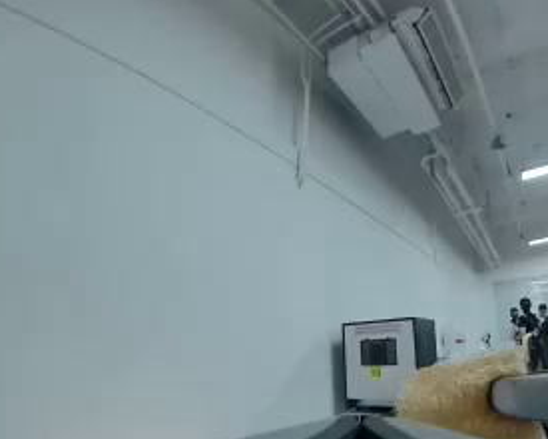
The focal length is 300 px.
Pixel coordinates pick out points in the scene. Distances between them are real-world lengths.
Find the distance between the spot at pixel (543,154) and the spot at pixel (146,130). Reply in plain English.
The real-world distance between the spot at pixel (543,154) and the spot at pixel (146,130) is approximately 4.71 metres.

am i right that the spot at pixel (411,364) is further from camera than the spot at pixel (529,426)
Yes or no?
yes

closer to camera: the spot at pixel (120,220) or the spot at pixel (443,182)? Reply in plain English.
Out of the spot at pixel (120,220) and the spot at pixel (443,182), closest to the camera is the spot at pixel (120,220).

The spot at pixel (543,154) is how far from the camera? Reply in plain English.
The depth of the spot at pixel (543,154) is 3.17 metres.

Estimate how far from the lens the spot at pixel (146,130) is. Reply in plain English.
The spot at pixel (146,130) has a depth from the camera of 1.24 metres.

